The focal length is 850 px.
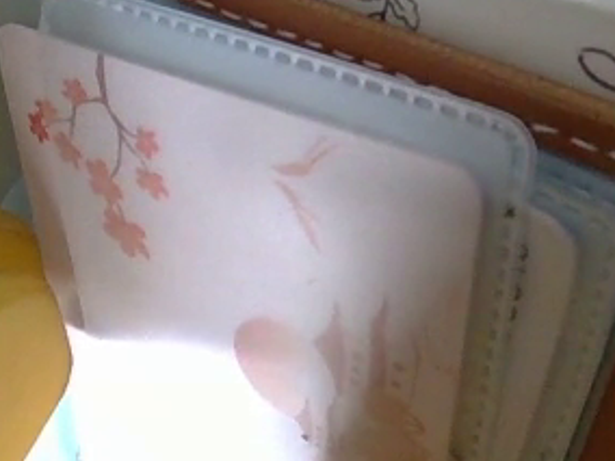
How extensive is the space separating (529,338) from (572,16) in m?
0.026

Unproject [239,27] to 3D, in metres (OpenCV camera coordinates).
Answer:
(-0.006, -0.018, 0.075)

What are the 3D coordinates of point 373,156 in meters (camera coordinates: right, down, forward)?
(0.005, -0.006, 0.069)

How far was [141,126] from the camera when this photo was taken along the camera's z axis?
0.270 ft

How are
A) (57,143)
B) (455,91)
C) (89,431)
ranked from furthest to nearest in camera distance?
(89,431)
(57,143)
(455,91)

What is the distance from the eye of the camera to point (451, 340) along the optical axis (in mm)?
74

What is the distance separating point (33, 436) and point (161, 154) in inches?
1.47

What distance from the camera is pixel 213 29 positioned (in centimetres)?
7.3

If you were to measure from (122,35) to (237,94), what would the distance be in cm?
1.4

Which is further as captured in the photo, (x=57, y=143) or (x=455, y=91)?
(x=57, y=143)

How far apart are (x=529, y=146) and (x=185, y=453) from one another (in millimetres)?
65

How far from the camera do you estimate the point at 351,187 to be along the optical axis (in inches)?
2.82

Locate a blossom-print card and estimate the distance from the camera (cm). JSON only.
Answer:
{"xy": [273, 275], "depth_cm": 8.2}

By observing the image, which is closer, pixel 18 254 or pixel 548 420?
pixel 548 420

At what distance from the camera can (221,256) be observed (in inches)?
3.33

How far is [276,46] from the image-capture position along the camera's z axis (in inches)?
2.78

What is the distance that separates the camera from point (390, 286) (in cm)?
7.4

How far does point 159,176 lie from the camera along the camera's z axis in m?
0.084
